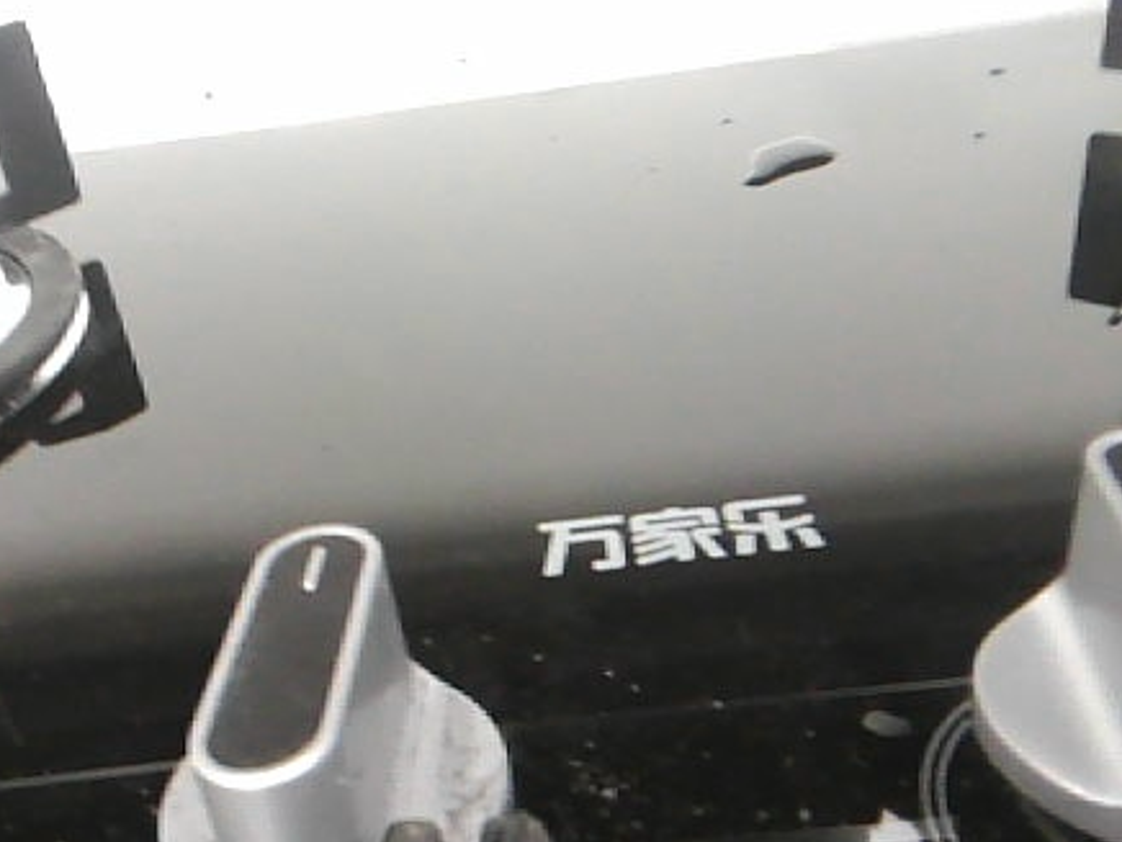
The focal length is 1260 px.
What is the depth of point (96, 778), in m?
0.193
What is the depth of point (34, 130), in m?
0.361
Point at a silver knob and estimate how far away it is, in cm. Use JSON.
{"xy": [325, 742], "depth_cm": 13.5}
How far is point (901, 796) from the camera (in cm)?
17.0
